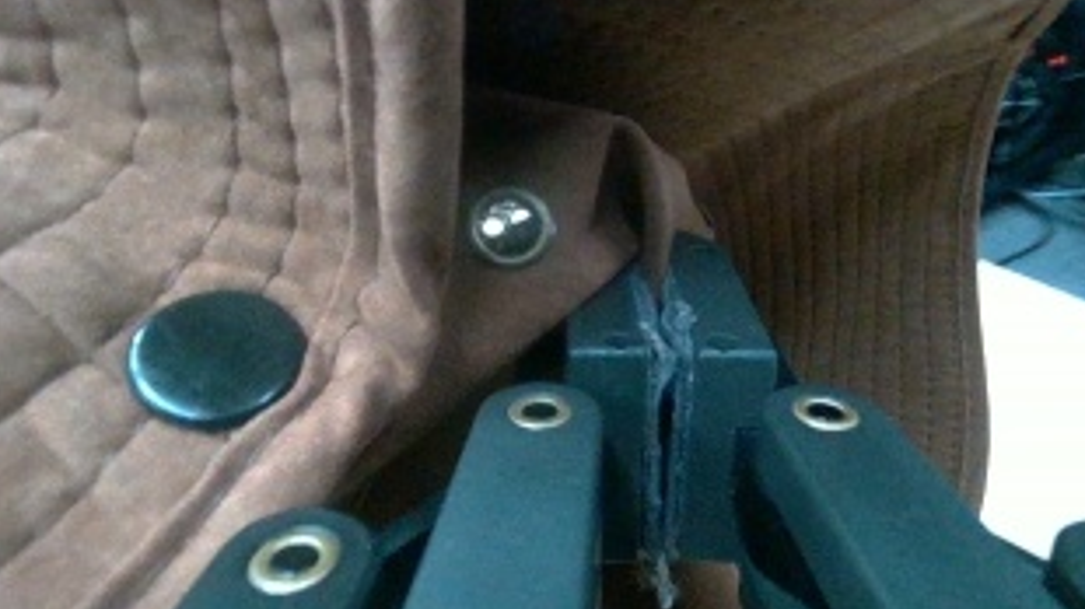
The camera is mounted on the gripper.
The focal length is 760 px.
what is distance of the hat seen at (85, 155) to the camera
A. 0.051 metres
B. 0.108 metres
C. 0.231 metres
B.
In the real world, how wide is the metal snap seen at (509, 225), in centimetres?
1.0 centimetres
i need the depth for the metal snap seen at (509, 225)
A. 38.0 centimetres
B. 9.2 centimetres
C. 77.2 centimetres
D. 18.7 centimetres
B.
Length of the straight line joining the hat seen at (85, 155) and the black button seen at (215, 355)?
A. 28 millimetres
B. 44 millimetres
B.
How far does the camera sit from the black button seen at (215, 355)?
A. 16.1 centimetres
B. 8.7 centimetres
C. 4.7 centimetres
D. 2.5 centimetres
B.
